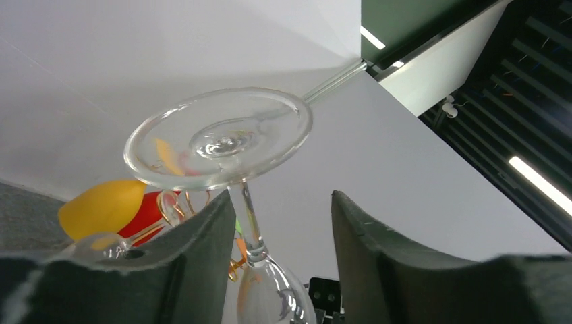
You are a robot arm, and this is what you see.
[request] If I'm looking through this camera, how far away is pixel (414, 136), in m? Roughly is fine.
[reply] 0.89
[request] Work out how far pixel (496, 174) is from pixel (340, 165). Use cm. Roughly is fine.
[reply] 246
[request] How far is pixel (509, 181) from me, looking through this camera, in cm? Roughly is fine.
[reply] 263
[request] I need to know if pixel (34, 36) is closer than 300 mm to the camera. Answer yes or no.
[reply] No
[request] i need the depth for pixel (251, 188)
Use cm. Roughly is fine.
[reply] 91
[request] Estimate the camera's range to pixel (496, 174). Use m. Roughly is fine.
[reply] 2.63
